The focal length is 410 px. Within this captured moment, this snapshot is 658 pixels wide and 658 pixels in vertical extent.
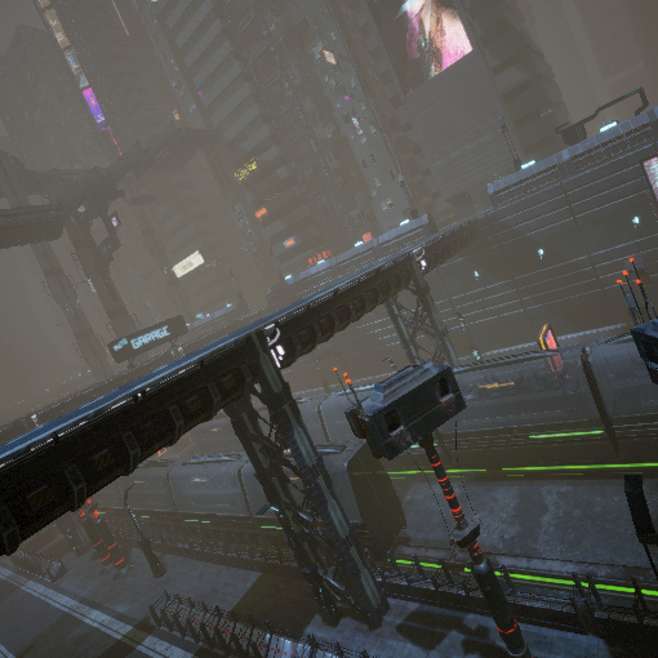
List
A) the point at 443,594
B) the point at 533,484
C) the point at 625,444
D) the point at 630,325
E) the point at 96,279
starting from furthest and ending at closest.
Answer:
the point at 96,279 → the point at 630,325 → the point at 533,484 → the point at 625,444 → the point at 443,594

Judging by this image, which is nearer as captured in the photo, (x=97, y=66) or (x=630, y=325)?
(x=630, y=325)

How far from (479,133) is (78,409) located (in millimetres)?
43509

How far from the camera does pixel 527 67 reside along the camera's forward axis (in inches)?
1545

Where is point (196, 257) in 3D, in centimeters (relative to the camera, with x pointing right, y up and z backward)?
(-2373, 1320, -7498)

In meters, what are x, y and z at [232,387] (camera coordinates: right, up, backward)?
(-3.09, -1.85, -13.78)

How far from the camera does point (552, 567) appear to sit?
15538 millimetres

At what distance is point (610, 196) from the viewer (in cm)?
2833

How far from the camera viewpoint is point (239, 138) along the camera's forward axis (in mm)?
58418

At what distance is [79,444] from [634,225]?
3487 cm

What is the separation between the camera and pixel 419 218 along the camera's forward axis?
38.1 metres

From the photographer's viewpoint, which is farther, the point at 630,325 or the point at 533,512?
the point at 630,325

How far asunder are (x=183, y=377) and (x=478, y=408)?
58.6ft

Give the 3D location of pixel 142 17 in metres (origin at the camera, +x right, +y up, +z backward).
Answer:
(-28.97, 48.66, -62.04)

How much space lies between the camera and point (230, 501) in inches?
1057

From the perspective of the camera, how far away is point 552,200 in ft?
100

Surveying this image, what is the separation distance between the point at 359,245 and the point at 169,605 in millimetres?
32767

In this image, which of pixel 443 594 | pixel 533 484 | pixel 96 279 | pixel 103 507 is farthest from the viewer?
pixel 96 279

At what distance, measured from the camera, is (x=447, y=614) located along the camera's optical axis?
50.5ft

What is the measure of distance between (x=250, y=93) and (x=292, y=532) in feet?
182

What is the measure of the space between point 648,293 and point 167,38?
234 feet

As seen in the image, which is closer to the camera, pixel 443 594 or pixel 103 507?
pixel 443 594

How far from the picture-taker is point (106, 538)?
96.3 feet
